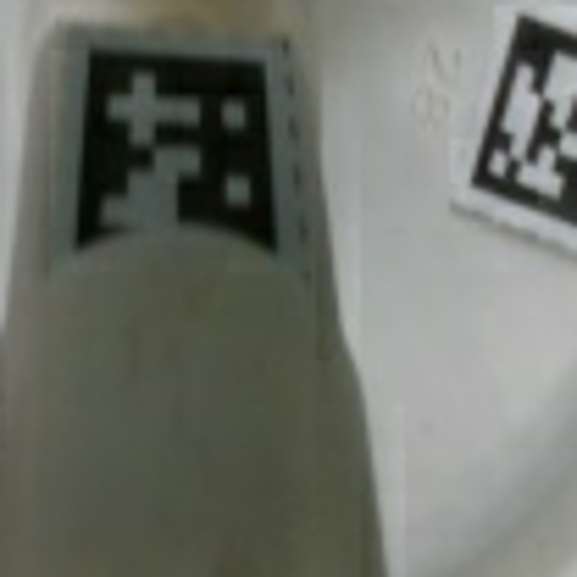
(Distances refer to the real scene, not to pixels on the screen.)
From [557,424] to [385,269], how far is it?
3.9cm

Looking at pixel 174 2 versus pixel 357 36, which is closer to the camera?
pixel 174 2

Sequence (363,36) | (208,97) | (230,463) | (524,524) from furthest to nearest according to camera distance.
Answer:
(524,524), (363,36), (208,97), (230,463)

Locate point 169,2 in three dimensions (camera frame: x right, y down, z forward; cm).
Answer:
(-1.4, -1.9, 10.4)

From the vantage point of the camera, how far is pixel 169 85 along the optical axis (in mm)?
98

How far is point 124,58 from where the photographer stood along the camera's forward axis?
0.100m

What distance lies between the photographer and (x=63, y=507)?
7.2 centimetres

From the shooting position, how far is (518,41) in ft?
0.465

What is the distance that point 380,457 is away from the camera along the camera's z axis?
174mm

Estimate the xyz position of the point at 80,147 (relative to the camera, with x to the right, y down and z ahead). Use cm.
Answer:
(-2.2, -0.9, 9.3)

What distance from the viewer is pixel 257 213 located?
0.090 metres

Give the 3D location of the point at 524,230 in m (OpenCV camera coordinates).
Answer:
(0.041, -0.006, 0.155)

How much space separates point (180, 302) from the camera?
0.260 feet

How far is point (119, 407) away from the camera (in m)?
0.075

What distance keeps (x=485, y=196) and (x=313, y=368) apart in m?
0.078

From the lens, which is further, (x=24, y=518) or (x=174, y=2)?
(x=174, y=2)

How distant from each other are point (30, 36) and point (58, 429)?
0.070m

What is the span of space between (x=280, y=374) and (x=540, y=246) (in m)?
0.089

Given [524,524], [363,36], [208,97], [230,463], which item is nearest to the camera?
[230,463]

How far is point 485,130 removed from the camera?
14.7cm

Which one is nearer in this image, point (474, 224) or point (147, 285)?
point (147, 285)
